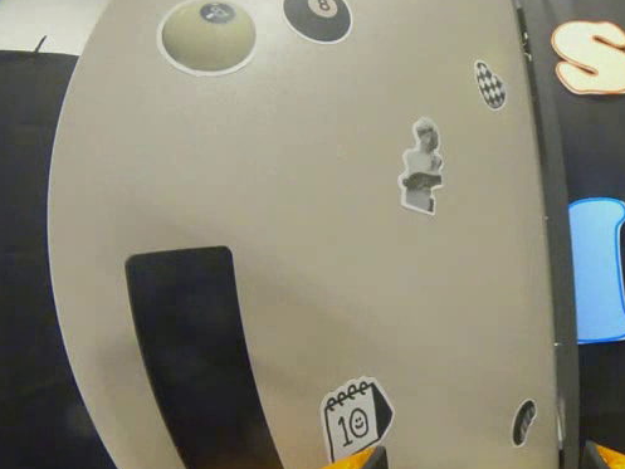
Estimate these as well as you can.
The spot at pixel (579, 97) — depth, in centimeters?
70.6 centimeters
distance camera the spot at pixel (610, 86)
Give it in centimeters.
66.6 centimeters
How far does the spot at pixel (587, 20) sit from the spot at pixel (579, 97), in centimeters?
27.5 centimeters
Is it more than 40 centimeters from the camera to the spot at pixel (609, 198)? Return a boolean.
true
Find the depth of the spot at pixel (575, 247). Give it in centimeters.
68.4 centimeters
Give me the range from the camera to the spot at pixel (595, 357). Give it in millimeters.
631 millimeters
